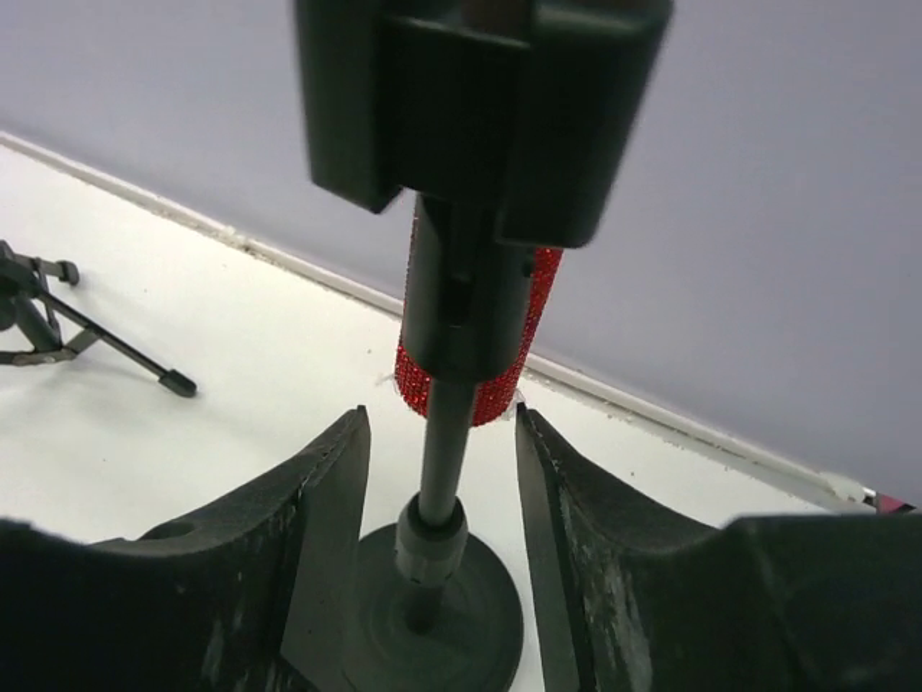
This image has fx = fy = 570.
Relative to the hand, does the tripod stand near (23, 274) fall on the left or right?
left

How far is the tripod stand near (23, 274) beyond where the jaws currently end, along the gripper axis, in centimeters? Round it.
15

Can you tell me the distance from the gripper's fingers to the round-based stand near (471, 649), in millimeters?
186

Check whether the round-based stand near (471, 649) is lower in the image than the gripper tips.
yes

